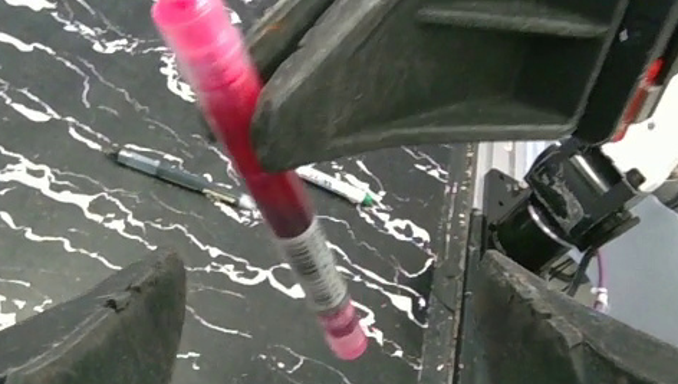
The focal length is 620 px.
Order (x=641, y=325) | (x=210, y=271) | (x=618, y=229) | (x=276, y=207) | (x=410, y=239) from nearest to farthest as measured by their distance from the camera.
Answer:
(x=276, y=207), (x=210, y=271), (x=618, y=229), (x=410, y=239), (x=641, y=325)

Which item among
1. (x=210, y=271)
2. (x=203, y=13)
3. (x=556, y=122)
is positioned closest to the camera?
(x=203, y=13)

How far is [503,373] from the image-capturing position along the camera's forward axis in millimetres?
124

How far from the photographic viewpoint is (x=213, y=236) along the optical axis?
45.5cm

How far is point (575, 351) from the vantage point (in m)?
0.087

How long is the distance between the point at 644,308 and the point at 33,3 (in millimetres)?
650

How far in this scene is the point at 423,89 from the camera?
0.117 meters

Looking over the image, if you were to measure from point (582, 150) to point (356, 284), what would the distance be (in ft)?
0.686

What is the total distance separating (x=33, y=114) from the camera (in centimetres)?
44.8

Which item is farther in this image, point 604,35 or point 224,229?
point 224,229

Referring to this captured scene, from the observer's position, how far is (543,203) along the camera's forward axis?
1.740 ft

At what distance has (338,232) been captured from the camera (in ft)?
1.686

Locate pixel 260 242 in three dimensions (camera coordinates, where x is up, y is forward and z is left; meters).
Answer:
(-0.038, 0.472, 0.059)

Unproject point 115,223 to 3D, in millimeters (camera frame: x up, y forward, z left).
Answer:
(-22, 425, 153)

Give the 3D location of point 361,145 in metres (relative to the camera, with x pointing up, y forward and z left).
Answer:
(0.008, 0.110, -0.004)

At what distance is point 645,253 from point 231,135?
719 mm

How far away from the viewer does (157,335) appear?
128 mm

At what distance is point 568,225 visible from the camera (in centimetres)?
50.5

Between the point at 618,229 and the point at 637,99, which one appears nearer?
the point at 637,99

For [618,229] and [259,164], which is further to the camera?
[618,229]

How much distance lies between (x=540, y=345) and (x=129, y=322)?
0.234 ft

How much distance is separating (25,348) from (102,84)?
0.448m
